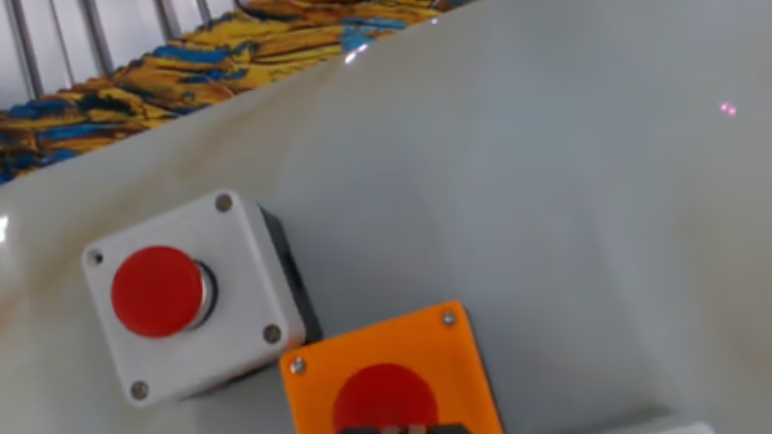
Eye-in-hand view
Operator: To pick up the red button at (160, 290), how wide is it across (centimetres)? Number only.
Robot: 3.5
